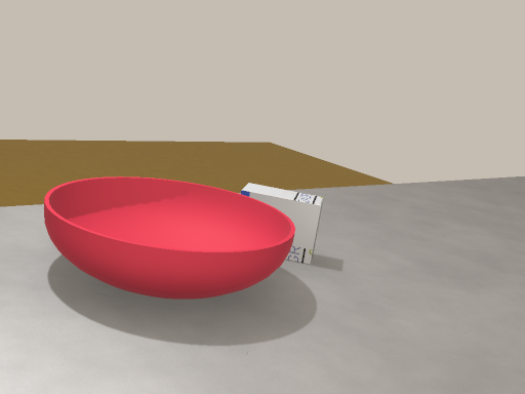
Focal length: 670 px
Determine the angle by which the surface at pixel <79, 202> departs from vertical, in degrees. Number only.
18
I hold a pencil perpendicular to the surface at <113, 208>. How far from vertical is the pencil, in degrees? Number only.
56
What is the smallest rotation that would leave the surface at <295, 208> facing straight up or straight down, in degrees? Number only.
90
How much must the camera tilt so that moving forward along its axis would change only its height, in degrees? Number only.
76
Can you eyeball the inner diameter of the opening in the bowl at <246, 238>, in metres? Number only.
0.148
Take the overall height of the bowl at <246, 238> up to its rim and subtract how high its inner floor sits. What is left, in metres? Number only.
0.040
